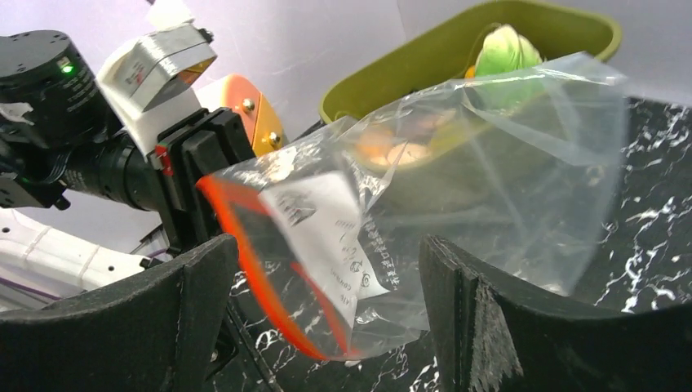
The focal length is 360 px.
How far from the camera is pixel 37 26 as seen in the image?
54.7 cm

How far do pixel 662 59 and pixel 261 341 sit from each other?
28.92 inches

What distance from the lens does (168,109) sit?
0.725 ft

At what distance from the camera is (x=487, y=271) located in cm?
9.9

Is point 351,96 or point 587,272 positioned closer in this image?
point 587,272

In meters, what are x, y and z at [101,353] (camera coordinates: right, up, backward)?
(-0.045, -0.028, -0.064)

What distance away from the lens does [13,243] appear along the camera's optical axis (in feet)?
1.378

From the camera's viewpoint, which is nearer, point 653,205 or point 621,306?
point 621,306

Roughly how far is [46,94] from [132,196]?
0.079m

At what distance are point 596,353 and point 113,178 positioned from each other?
285 mm

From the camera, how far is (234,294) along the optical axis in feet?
1.969

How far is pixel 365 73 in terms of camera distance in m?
0.606

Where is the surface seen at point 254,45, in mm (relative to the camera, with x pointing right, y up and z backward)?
(-194, 324, -739)

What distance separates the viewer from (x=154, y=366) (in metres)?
0.081

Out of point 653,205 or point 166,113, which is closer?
point 166,113

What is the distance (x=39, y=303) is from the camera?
2.091 feet

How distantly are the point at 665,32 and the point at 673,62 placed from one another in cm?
4.9
